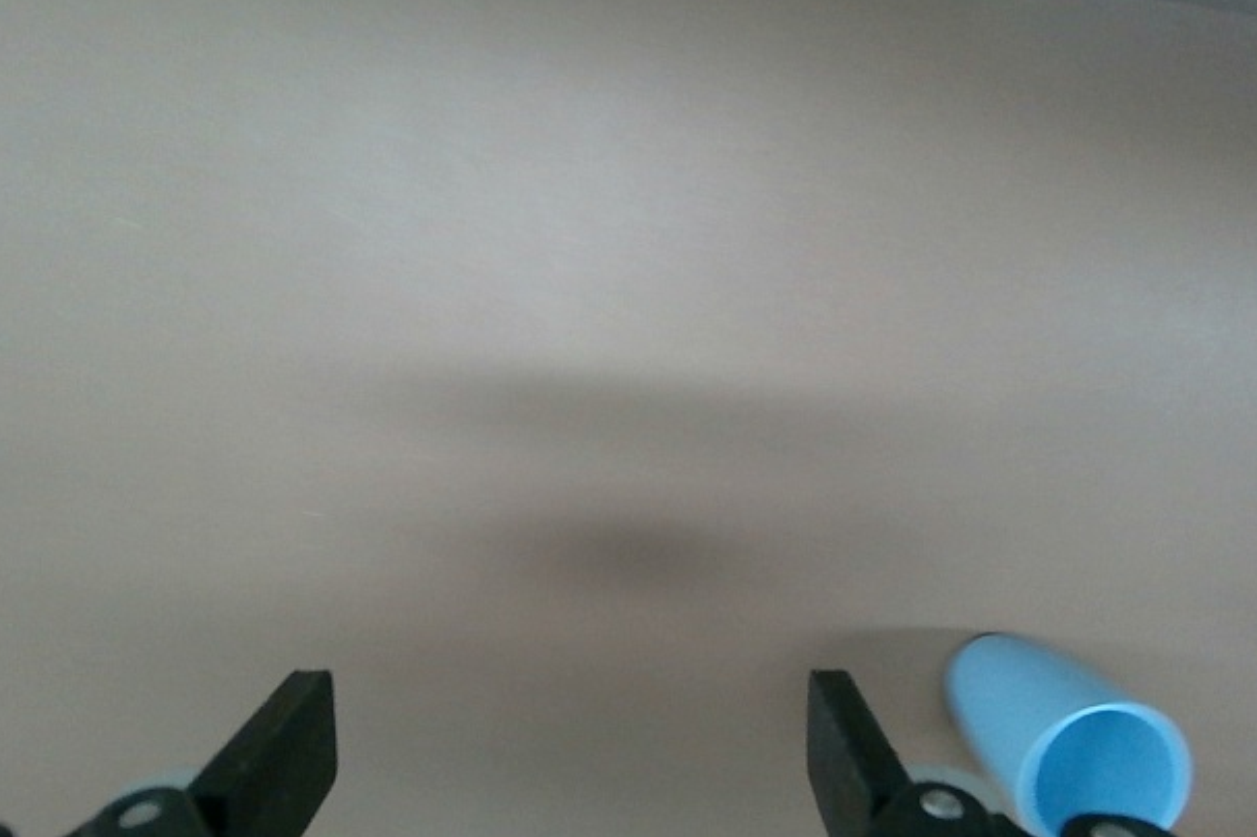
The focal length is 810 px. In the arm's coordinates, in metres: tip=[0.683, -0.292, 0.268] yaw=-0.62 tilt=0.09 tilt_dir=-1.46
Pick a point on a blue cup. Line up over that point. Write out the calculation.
Blue cup: at (1129, 753)
Where the gripper would land: (575, 421)
Gap right in the image ≈ 0.263 m
Gap up in the image ≈ -0.152 m
Image right, in the arm's axes = (cos(yaw), sin(yaw)) = (cos(-0.62), sin(-0.62)) = (0.814, -0.581)
Image up, in the arm's axes = (-sin(yaw), cos(yaw)) = (0.581, 0.814)
Move = gap right × image right + gap up × image up = 0.263 × (0.814, -0.581) + (-0.152) × (0.581, 0.814) = (0.126, -0.277) m
New position = tip + move = (0.683, -0.292) + (0.126, -0.277) = (0.809, -0.569) m
Length of the move = √(0.126² + (-0.277)²) = 0.304 m
Lined up to begin with (within 0.02 m)? 0.304 ≥ 0.02, so no
